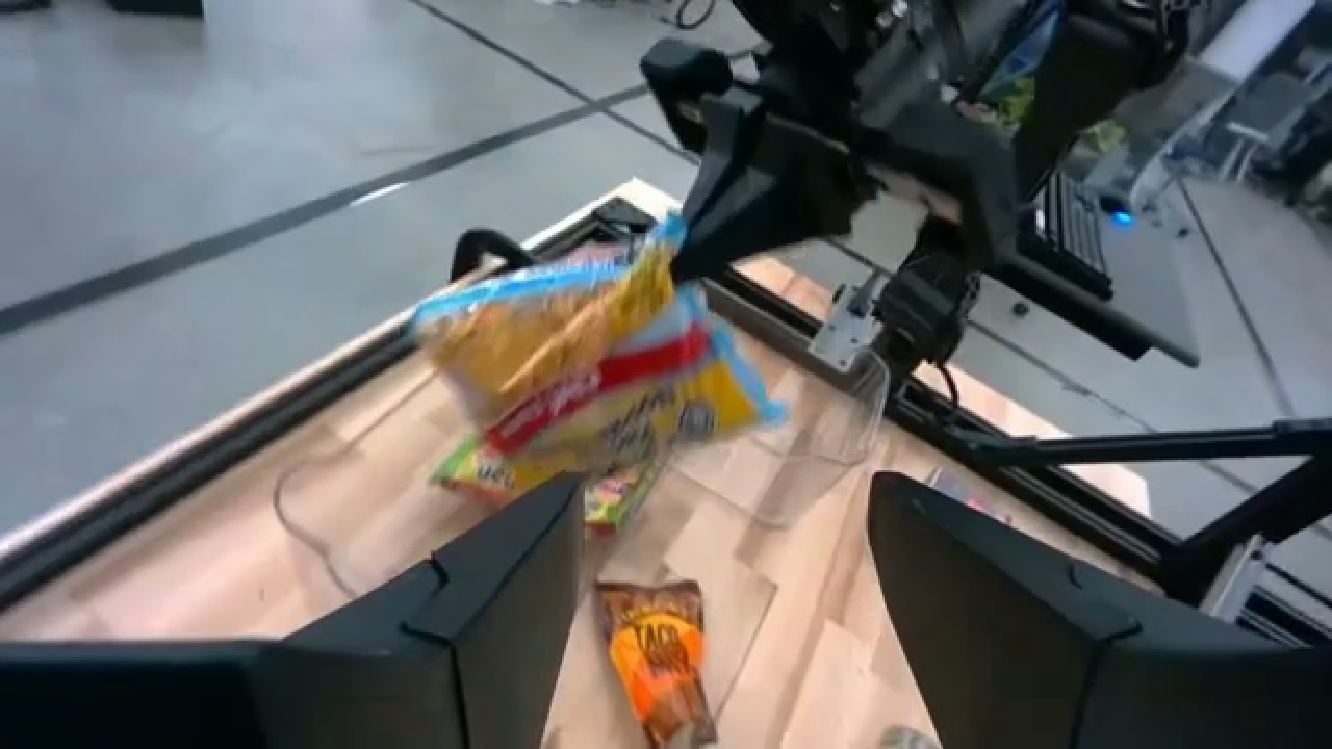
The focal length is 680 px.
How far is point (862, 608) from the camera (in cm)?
54.7
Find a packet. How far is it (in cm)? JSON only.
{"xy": [650, 614], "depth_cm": 46.9}
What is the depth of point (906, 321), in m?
0.666
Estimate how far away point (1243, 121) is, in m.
4.525
